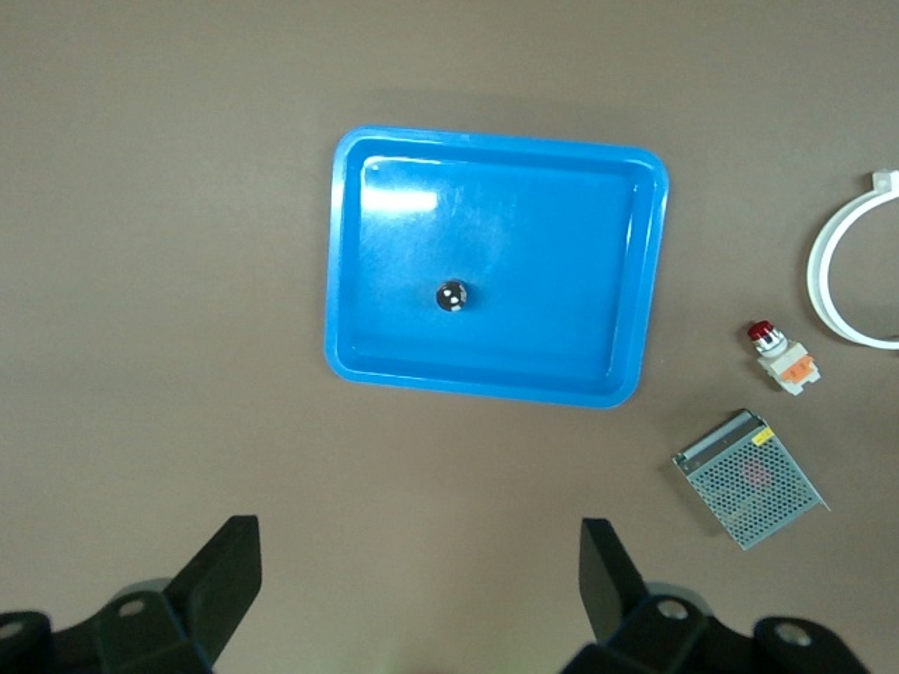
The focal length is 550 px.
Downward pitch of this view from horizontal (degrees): 79 degrees
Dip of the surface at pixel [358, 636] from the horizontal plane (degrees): 0 degrees
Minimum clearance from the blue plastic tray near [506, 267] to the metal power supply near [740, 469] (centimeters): 9.3 cm
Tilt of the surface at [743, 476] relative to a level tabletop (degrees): 1 degree
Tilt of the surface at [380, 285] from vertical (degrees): 90 degrees
